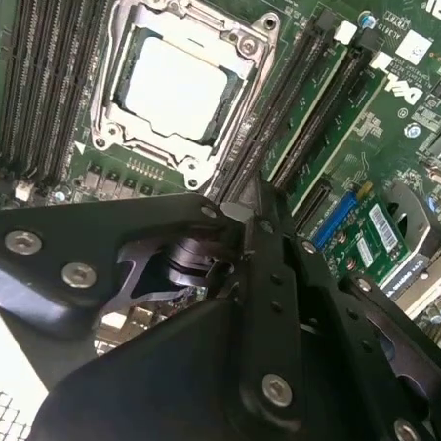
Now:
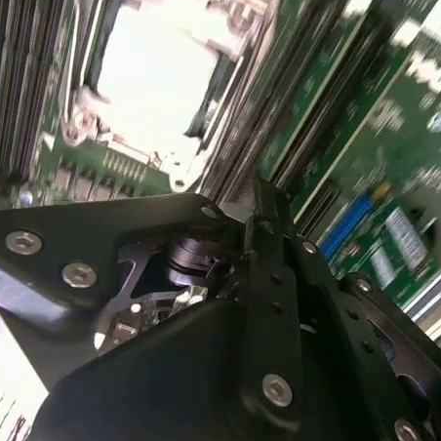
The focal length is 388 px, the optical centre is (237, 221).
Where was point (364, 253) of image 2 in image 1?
[350, 241]
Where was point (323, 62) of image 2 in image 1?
[315, 82]
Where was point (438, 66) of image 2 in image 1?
[410, 86]
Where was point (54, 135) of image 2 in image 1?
[84, 142]
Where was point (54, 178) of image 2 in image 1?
[83, 179]
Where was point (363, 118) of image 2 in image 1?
[349, 128]
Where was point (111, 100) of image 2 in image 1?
[136, 113]
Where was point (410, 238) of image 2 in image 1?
[386, 228]
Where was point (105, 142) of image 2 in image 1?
[130, 148]
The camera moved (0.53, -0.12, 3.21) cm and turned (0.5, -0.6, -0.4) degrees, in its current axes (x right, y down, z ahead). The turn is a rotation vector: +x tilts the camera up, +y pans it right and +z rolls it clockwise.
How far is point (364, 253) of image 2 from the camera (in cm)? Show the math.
Match in image 1: (350, 241)
Lens distortion: small
Corrected for the turn = (350, 241) rotated by (-0.5, 0.6, 0.4) degrees = (354, 245)
Parallax in x = 354 - 364 = -10 px
Pixels from centre = 354 - 237 = 117 px
Depth = (focal length * move right - pixels from centre * move ahead) / parallax = (388 * 0.53 - 117 * 3.21) / (-10) = (205.64 - 375.57) / (-10) = -169.93 / (-10) = 17.0 cm
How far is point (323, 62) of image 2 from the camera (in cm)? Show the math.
Match in image 1: (315, 82)
Lens distortion: small
Corrected for the turn = (315, 82) rotated by (-0.5, 0.6, 0.4) degrees = (320, 86)
Parallax in y = 86 - 62 = 24 px
Pixels from centre = 86 - 221 = -135 px
Depth = (focal length * move down - pixels from centre * move ahead) / parallax = (388 * (-0.12) - (-135) * 3.21) / 24 = (-46.56 - (-433.35)) / 24 = 386.79 / 24 = 16.1 cm
